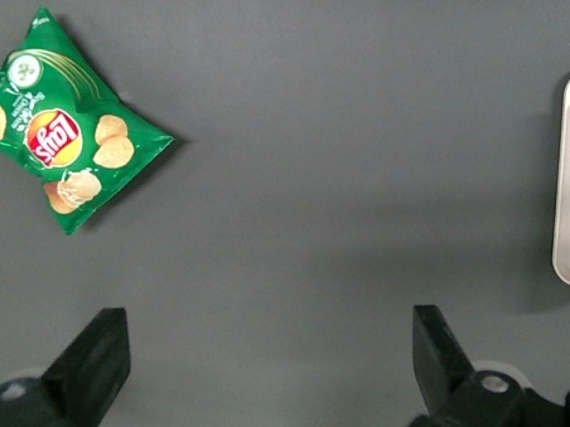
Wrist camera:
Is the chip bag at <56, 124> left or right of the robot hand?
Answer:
left
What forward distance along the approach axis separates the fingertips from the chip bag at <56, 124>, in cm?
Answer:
34.1
